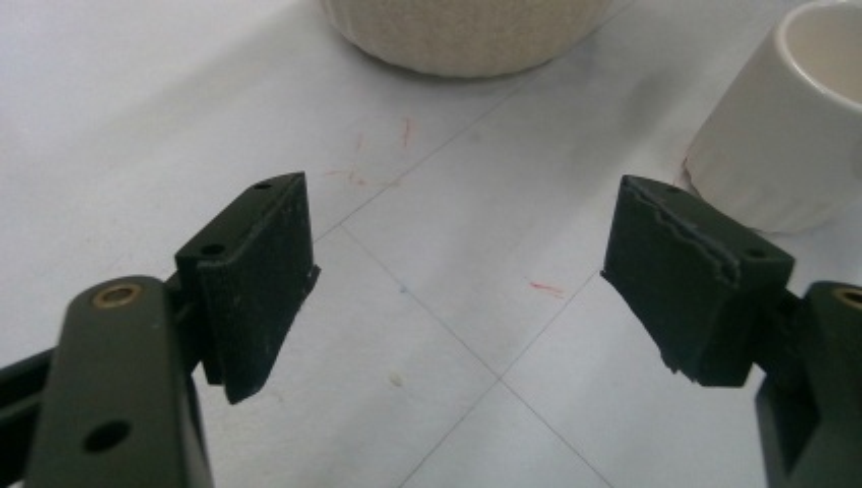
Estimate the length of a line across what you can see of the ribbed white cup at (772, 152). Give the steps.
True span ≈ 7.8 cm
Edges: (772, 29), (772, 230)
Span in pixels = 230 - 29 = 201 px
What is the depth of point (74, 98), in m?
0.229
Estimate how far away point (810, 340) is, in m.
0.066
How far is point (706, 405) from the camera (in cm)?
15.6
